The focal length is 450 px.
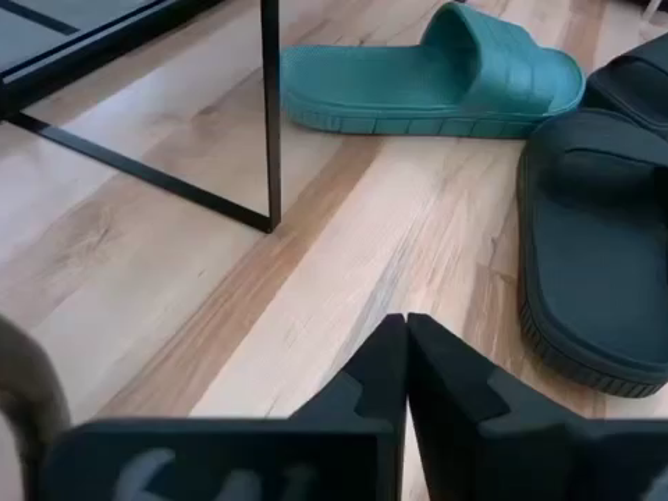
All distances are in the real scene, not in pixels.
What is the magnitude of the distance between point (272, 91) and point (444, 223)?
0.465ft

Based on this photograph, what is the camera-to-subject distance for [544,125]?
305mm

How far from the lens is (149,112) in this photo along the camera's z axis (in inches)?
13.08

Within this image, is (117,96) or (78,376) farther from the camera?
(117,96)

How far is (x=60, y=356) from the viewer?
0.687 ft

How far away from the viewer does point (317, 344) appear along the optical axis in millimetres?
224

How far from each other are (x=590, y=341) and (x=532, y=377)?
3.5cm

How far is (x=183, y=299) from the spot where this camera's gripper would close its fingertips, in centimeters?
15.7

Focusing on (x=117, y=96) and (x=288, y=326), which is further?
(x=117, y=96)

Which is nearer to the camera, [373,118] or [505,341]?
[505,341]

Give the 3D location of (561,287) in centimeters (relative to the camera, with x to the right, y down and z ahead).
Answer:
(11.9, 1.9, 22.7)

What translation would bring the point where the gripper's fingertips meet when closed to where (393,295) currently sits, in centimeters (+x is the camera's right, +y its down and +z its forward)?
(1.4, 0.5, 13.8)

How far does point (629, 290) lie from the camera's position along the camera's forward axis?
0.231 m

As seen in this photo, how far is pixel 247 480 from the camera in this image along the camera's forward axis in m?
0.036

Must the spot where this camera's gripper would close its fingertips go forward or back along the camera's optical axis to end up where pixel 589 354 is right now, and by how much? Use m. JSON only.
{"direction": "forward", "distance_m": 0.093}

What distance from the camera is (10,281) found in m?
0.232

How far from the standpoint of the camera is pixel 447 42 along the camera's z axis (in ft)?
1.153

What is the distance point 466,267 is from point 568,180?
0.318ft

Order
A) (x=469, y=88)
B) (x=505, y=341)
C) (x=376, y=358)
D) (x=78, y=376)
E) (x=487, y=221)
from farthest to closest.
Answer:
(x=469, y=88) > (x=487, y=221) > (x=505, y=341) > (x=78, y=376) > (x=376, y=358)

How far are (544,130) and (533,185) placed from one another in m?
0.048

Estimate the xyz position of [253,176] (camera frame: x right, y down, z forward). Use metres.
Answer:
(-0.051, -0.048, 0.299)

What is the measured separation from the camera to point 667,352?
20.4 cm

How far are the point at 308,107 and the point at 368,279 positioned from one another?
0.147m

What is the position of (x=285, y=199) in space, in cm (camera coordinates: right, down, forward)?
(-2.9, -3.2, 28.7)

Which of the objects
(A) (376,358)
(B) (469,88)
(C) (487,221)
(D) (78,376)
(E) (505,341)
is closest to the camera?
(A) (376,358)

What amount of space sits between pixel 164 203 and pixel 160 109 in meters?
0.099

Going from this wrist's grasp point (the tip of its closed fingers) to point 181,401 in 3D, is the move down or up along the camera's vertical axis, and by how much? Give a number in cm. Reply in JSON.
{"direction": "down", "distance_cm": 4.6}
